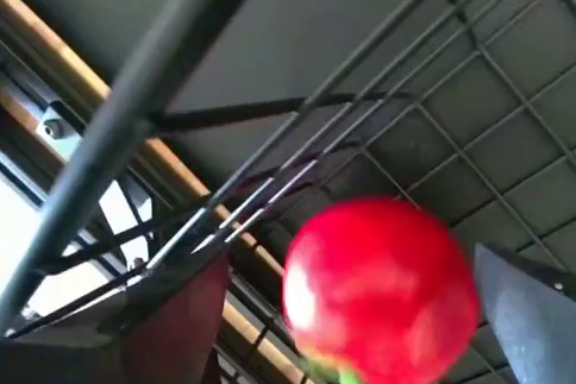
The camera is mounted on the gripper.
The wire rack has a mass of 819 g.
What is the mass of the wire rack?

819 g

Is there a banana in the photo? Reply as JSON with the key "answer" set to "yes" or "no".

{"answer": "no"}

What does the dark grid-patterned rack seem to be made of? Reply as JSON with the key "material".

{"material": "metal wire"}

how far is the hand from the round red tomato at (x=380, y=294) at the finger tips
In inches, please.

around 0.9 in

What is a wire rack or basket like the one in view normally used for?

Holding or storing items

